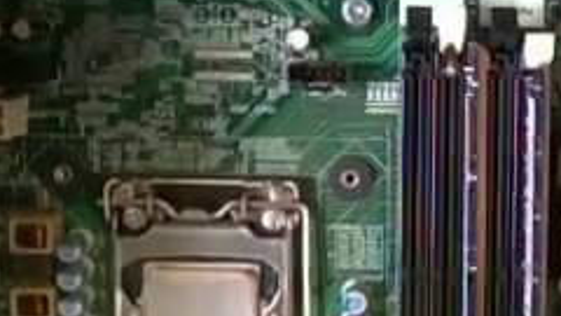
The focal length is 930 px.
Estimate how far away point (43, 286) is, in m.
0.235
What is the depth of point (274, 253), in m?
0.238
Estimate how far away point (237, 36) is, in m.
0.238
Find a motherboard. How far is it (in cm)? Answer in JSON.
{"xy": [45, 242], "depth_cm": 23.4}
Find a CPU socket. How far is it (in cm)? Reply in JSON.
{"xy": [211, 253], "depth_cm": 23.7}
